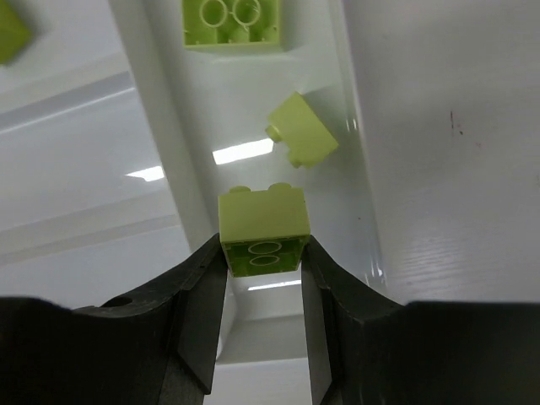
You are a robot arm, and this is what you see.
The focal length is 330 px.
Q1. Held up as a printed transparency and seen from its reverse side, which side of the lime green lego @ (x=265, y=231) would the green brick @ (x=15, y=35) be on, left or right?
1. right 2. left
A1. 1. right

Q2. With y measured upward from the image's bottom edge, is the y of the lime green lego @ (x=265, y=231) greater than the y of the green brick @ (x=15, y=35)?
1. yes 2. no
A2. 2. no

Q3. Suppose someone stood far beyond both objects, looking straight back toward the camera. Which would be farther from them, the green brick @ (x=15, y=35) or the lime green lego @ (x=265, y=231)?
1. the green brick 2. the lime green lego
A3. 2. the lime green lego

Q4. If you rotated the image a half turn, which side of the lime green lego @ (x=265, y=231) would the green brick @ (x=15, y=35) be on, right or left?
1. left 2. right
A4. 2. right

Q5. Scanning the photo bottom row first and moving up, which gets encountered earlier, the lime green lego @ (x=265, y=231) or the green brick @ (x=15, y=35)?
1. the green brick 2. the lime green lego
A5. 2. the lime green lego

